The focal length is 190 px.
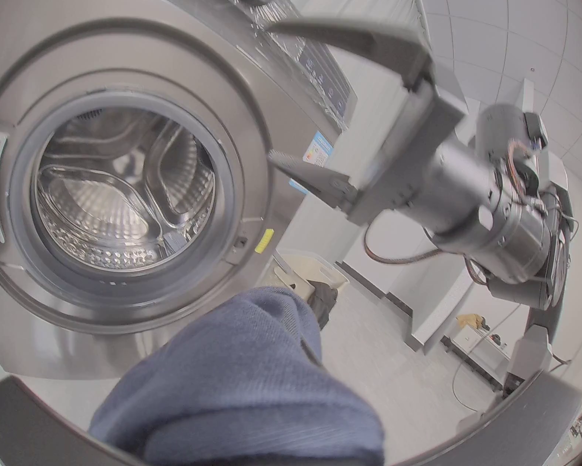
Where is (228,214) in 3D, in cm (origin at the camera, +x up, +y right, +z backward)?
(2.9, -9.9, -29.3)

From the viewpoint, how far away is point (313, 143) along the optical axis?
0.324 meters

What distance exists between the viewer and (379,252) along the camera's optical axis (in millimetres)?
2252

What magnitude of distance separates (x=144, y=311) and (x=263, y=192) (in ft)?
0.985

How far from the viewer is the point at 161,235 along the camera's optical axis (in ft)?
1.666

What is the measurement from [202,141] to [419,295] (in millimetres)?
2746

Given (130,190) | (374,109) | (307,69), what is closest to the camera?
(307,69)

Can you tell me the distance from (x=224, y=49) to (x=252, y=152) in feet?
0.468

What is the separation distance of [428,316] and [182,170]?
203.1cm

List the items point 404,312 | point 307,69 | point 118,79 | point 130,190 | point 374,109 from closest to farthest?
point 118,79
point 307,69
point 130,190
point 374,109
point 404,312

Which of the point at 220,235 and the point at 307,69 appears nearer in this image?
the point at 307,69

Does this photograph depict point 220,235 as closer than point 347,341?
Yes

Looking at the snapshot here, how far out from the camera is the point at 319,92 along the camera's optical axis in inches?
10.17

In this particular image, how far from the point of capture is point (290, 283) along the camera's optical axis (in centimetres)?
68.6

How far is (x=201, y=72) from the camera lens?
162mm

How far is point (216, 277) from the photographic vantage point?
35.1 cm

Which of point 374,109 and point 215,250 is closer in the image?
point 215,250

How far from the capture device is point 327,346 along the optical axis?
3.062ft

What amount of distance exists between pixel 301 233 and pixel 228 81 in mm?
1397

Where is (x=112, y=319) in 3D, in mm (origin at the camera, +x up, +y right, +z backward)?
(-154, -299, -232)

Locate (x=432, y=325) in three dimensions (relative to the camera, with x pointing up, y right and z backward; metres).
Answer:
(-0.801, 1.234, -1.378)

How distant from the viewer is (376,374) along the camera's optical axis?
895mm
